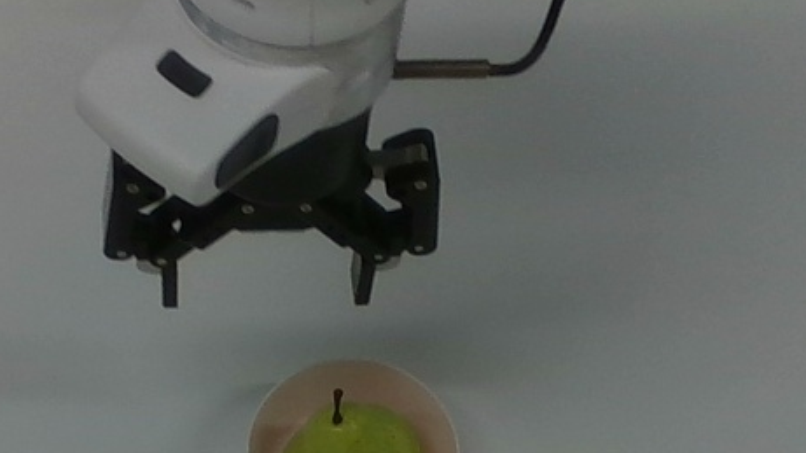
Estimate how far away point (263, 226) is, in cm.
69.4
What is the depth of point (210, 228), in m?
0.681
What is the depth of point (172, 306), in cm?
74.5
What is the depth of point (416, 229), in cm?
69.9
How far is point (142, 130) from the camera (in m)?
0.554
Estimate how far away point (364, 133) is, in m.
0.628
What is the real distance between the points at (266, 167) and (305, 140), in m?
0.022
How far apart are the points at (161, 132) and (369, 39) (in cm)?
8.2
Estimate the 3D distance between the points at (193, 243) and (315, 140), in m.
0.105
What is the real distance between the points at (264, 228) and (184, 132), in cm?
14.6
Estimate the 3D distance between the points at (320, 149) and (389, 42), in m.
0.054
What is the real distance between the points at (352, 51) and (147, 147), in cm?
8.1
